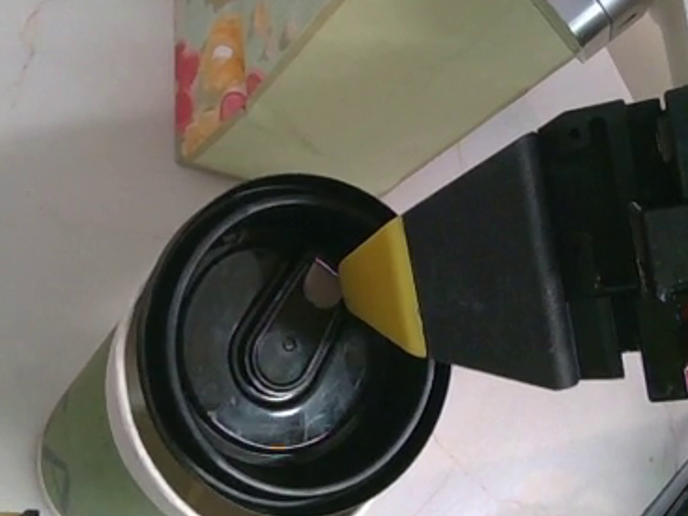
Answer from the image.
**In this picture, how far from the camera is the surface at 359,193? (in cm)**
20.2 centimeters

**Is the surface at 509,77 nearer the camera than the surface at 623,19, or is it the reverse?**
the surface at 623,19

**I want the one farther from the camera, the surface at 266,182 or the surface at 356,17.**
the surface at 356,17

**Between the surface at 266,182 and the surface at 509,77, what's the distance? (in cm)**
15.5 centimeters

